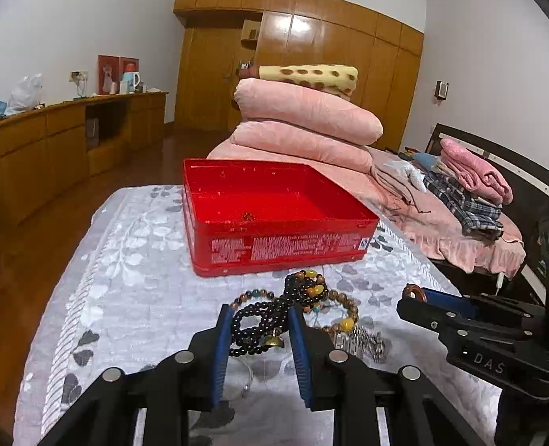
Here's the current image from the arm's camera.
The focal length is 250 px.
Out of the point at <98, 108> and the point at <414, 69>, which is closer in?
point at <98, 108>
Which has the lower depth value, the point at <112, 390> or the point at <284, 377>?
point at <112, 390>
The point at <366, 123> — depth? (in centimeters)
94.5
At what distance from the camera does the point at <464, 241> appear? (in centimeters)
90.6
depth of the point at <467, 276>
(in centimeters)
92.5
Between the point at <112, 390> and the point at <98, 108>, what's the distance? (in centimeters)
220.9
